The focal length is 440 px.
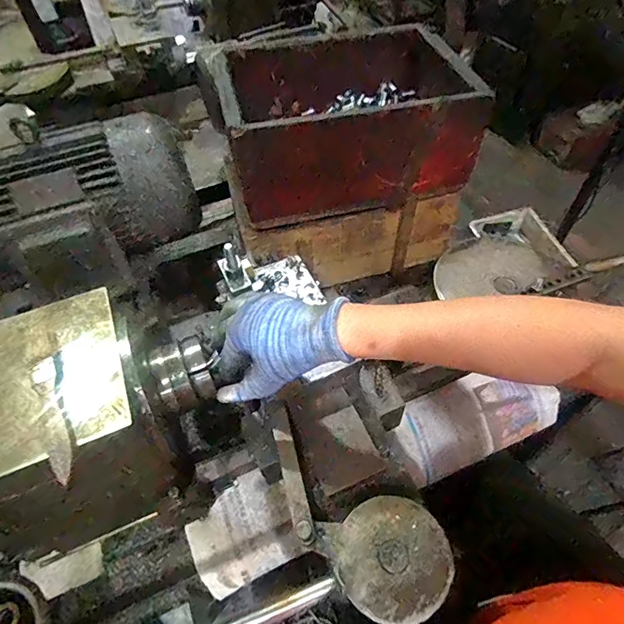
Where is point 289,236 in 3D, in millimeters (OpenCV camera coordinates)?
(-34, -115, 664)

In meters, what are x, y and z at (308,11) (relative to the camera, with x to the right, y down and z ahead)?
(-0.008, -0.733, 1.062)

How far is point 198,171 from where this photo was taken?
1165 millimetres

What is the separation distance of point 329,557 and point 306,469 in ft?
0.280

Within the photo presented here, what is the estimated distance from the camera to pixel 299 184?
614 mm

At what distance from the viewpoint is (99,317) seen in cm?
40.0

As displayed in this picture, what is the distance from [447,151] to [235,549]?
0.610 metres

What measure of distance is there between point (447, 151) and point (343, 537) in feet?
1.708

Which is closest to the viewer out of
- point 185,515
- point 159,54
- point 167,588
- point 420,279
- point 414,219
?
point 185,515

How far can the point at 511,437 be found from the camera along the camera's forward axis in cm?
62.7

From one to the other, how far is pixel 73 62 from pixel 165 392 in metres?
1.116

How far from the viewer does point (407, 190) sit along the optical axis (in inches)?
25.90

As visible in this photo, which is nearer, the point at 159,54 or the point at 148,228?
the point at 148,228

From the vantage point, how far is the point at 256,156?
572 millimetres

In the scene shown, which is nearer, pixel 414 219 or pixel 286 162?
pixel 286 162

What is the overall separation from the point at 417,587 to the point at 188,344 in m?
0.303

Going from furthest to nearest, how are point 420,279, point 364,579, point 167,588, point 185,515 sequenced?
point 420,279
point 167,588
point 185,515
point 364,579

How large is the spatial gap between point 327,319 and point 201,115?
0.982 metres

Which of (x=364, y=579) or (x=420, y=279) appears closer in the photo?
(x=364, y=579)

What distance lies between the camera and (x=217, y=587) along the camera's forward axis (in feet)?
1.830

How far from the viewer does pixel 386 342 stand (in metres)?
0.357

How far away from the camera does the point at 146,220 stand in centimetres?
63.8

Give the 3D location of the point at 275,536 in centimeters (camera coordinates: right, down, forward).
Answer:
(-4.8, 28.9, 56.1)
